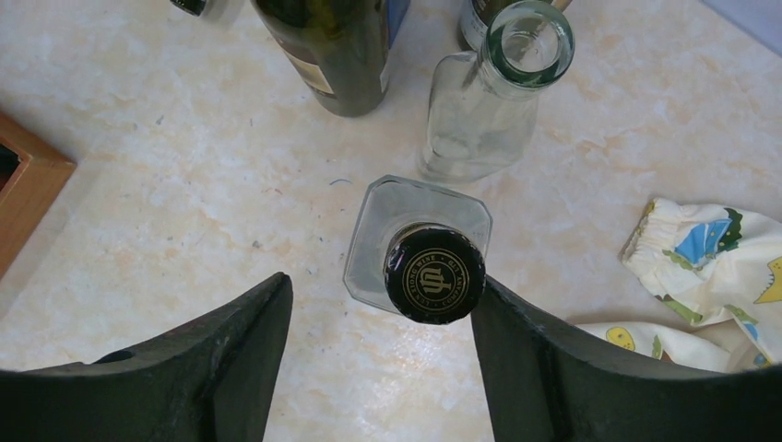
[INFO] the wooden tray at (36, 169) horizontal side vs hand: left
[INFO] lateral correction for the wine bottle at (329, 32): left
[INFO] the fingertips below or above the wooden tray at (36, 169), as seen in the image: below
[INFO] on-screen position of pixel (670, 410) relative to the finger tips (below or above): below
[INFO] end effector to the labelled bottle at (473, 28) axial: 24.5 cm
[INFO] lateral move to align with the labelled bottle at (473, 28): 7.1 cm right
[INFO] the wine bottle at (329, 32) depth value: 21.1 cm
